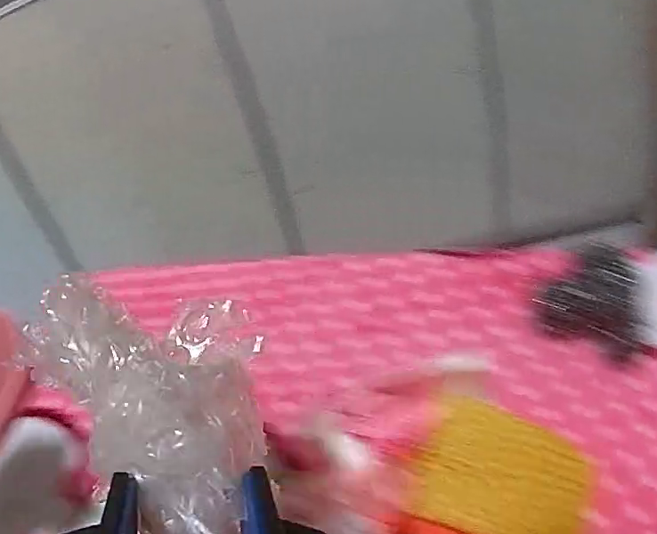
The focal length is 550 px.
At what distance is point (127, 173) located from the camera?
0.841 m

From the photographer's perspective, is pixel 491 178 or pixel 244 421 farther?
pixel 491 178

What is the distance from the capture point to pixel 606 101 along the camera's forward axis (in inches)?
35.33

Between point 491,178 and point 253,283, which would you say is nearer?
point 253,283

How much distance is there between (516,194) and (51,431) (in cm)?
90.7

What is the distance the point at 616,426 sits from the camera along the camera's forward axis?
0.239 m

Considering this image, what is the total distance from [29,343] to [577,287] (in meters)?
0.252

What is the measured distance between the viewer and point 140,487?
0.115 metres

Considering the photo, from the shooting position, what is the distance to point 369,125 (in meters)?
0.868

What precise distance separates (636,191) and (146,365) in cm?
115.8

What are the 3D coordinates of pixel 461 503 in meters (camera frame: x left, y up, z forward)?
(-0.054, -0.085, 0.189)

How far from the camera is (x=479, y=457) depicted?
0.652 ft

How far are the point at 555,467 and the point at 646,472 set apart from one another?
67mm

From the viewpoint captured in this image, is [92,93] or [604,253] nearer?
[604,253]

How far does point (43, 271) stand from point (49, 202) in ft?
0.495

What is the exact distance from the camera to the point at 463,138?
2.976ft

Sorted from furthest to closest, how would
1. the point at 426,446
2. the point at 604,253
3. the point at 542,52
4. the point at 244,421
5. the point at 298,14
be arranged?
1. the point at 542,52
2. the point at 298,14
3. the point at 604,253
4. the point at 426,446
5. the point at 244,421

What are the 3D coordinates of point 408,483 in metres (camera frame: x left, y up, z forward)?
(-0.034, -0.081, 0.199)

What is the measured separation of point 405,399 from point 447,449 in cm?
4.0

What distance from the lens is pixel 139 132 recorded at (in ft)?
2.639

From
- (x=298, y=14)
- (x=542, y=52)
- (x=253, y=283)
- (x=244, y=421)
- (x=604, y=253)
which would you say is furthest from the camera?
(x=542, y=52)

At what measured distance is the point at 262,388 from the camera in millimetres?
295

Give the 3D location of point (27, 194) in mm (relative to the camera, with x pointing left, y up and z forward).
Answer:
(496, 136, 820)
